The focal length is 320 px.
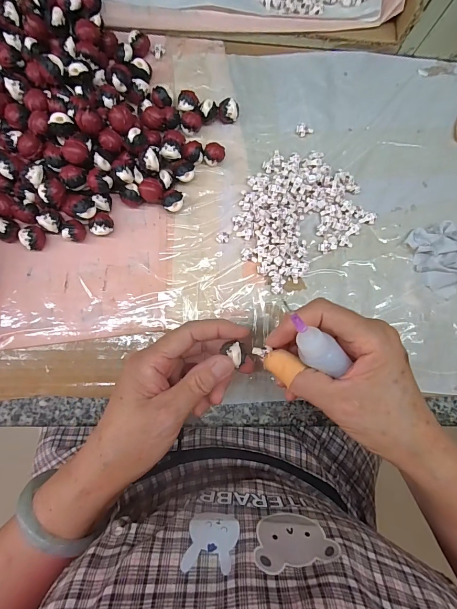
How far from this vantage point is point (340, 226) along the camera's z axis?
31.3 centimetres

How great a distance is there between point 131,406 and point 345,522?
17.0cm

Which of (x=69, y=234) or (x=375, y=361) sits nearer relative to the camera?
(x=375, y=361)

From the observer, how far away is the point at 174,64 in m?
0.327

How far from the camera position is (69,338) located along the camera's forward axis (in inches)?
11.04

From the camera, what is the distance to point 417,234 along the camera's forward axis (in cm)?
31.7

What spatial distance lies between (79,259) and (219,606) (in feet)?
0.872

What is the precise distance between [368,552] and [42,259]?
33.2 centimetres

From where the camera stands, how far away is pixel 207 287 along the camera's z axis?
29.5 centimetres

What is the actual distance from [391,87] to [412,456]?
0.365m

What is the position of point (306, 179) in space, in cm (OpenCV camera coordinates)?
(7.3, -11.6, 30.0)

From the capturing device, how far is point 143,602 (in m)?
0.173

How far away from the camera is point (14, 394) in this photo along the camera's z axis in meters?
0.276

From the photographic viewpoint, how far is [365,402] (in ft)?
0.643

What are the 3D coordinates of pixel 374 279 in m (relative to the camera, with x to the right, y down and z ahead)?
(0.142, -0.024, 0.314)

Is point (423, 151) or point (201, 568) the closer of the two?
point (201, 568)

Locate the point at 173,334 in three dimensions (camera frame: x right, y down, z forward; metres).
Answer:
(-0.039, 0.021, 0.229)

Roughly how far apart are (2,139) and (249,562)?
1.192ft

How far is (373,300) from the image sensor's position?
12.28 inches

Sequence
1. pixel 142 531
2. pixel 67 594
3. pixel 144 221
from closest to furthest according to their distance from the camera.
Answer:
1. pixel 67 594
2. pixel 142 531
3. pixel 144 221

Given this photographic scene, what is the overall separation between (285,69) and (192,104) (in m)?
0.113

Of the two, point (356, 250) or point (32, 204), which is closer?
point (32, 204)

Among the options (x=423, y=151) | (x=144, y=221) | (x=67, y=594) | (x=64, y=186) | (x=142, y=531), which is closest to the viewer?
(x=67, y=594)
